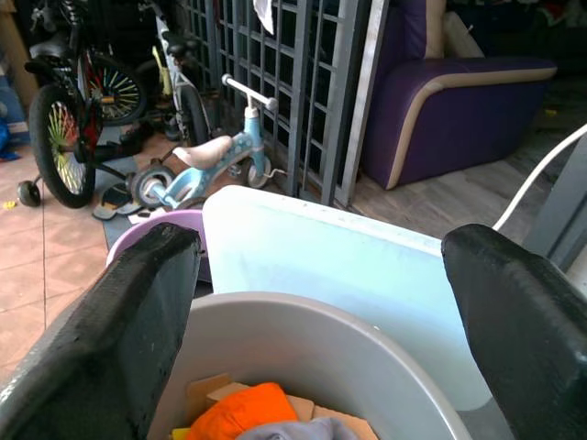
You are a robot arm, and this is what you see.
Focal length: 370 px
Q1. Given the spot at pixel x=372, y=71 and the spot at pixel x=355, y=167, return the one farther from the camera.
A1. spot at pixel x=355, y=167

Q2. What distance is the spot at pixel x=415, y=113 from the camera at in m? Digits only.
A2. 1.310

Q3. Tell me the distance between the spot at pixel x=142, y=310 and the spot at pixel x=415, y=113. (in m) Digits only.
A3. 1.381

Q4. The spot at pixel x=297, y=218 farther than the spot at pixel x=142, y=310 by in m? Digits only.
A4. 0.350

